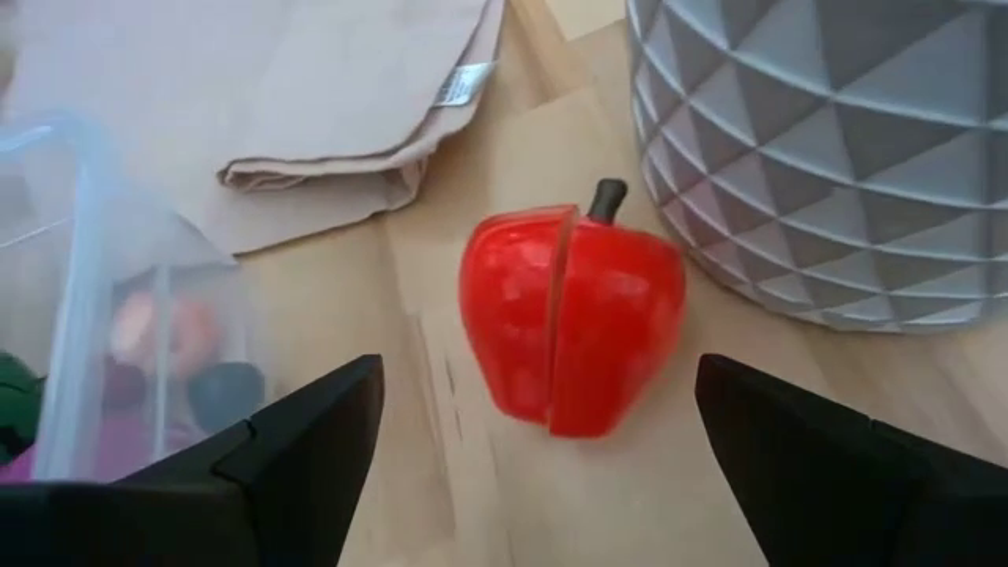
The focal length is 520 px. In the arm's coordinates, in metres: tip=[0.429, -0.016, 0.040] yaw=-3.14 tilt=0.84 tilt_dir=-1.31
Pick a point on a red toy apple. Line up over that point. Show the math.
Red toy apple: at (572, 282)
Going straight down, the gripper lands at: (554, 385)
Offset right in the image ≈ 0.007 m
Offset up in the image ≈ 0.018 m
Image right, in the arm's axes = (cos(yaw), sin(yaw)) = (cos(-3.14), sin(-3.14)) = (-1.000, -0.002)
Image up, in the arm's axes = (-sin(yaw), cos(yaw)) = (0.002, -1.000)
Move = offset right × image right + offset up × image up = 0.007 × (-1.000, -0.002) + 0.018 × (0.002, -1.000) = (-0.007, -0.018) m
New position = tip + move = (0.429, -0.016) + (-0.007, -0.018) = (0.422, -0.034) m
Distance to move = √((-0.007)² + (-0.018)²) = 0.019 m
Lined up before moving (within 0.02 m)? 0.019 < 0.02, so yes
